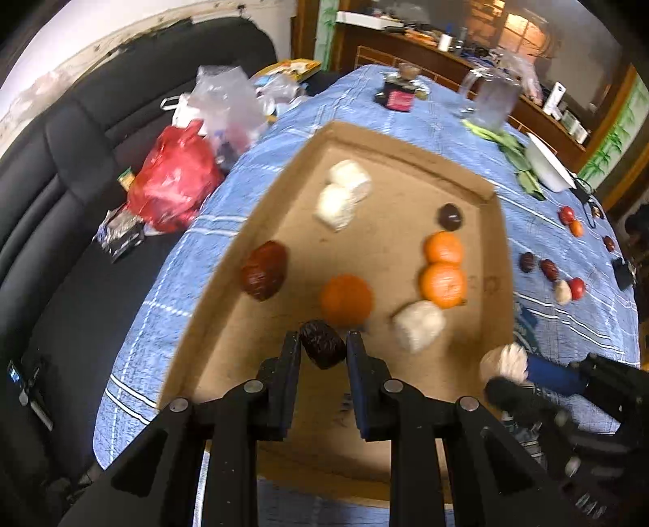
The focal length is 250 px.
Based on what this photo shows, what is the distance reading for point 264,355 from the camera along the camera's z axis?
0.152 meters

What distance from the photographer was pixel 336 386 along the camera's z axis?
0.148 metres

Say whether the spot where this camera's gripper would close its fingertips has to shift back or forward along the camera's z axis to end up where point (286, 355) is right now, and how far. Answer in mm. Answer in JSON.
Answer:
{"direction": "back", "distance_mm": 33}

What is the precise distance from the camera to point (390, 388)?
0.076 metres

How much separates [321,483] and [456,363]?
128 millimetres

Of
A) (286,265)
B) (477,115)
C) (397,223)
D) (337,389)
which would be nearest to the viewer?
(337,389)

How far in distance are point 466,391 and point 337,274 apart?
0.452 ft

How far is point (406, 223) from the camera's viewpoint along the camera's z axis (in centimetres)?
21.7

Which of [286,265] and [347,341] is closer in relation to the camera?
[347,341]

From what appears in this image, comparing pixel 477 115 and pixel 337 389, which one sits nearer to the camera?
pixel 337 389

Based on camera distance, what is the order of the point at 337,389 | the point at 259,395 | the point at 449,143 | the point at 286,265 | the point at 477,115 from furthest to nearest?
the point at 477,115, the point at 449,143, the point at 286,265, the point at 337,389, the point at 259,395

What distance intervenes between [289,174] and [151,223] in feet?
1.555

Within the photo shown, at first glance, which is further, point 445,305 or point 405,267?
point 405,267

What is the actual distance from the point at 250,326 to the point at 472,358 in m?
0.172

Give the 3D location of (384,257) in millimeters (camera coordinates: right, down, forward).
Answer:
(49, -13, 196)

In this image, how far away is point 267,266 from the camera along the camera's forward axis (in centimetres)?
15.7

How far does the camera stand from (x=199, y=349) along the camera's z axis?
132 millimetres

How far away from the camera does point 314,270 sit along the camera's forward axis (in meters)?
0.184

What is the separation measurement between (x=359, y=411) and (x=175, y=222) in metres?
0.592

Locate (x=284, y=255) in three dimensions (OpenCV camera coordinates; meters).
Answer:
(-0.027, -0.013, 0.173)

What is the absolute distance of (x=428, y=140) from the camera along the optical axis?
0.874 ft

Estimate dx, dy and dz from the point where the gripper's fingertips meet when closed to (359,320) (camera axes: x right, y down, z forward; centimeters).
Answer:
(2.3, -0.5, 2.2)

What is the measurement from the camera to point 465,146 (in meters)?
0.319

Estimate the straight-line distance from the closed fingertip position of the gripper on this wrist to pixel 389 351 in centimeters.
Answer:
5.8

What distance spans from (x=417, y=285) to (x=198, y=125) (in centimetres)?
59.5

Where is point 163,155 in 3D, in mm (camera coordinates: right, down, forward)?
(-341, -251, 407)

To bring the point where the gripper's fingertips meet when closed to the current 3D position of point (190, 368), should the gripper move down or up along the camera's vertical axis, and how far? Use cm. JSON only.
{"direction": "down", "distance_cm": 2.2}
